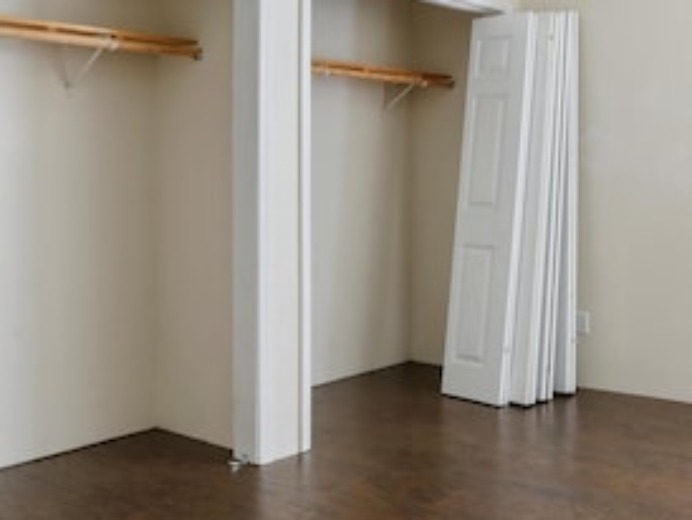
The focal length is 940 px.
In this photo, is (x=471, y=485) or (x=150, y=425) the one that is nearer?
(x=471, y=485)

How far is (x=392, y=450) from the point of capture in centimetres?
409

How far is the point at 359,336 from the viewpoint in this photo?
18.3ft

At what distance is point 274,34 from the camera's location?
3.80 meters

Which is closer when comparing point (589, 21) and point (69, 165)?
point (69, 165)

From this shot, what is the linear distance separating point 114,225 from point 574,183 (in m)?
2.36

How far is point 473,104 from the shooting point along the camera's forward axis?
16.6 feet

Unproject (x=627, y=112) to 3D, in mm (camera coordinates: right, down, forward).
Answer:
(1507, -791, 4880)

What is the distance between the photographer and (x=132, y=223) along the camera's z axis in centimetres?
434

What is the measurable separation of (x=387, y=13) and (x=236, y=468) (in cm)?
296

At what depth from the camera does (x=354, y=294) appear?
18.1 feet

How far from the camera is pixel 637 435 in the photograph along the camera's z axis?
4.25 m

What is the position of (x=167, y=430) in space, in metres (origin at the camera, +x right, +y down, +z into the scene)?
(-0.80, 0.77, 4.45)

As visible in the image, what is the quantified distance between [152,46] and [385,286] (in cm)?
232

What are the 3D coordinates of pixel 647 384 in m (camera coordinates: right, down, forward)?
(1.60, 0.65, 4.93)

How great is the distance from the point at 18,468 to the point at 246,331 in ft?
3.48

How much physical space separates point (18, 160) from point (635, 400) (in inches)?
126

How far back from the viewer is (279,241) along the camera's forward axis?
3915 millimetres

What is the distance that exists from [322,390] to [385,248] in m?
0.98

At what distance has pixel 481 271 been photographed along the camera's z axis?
198 inches

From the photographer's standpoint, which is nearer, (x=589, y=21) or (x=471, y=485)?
(x=471, y=485)
